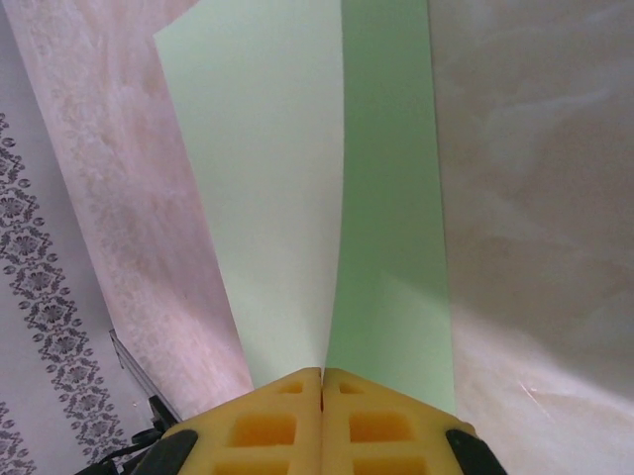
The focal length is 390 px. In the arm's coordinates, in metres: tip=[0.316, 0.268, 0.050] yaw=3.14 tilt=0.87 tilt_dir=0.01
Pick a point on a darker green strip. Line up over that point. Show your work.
Darker green strip: pixel (386, 218)
Where the gripper would land: (411, 327)
Error right in the image ≈ -0.012 m
Error up in the image ≈ 0.031 m
Image right, in the arm's axes = (cos(yaw), sin(yaw)) = (cos(3.14), sin(3.14)) = (-1.000, 0.002)
Image up, in the arm's axes = (-sin(yaw), cos(yaw)) = (-0.002, -1.000)
Move = error right * image right + error up * image up = -0.012 * (-1.000, 0.002) + 0.031 * (-0.002, -1.000) = (0.012, -0.031) m
New position = tip + move = (0.316, 0.268) + (0.012, -0.031) = (0.328, 0.237) m
Distance to move = sqrt(0.012^2 + (-0.031)^2) = 0.033 m
Lined up before moving (within 0.02 m)? 0.033 >= 0.02, so no
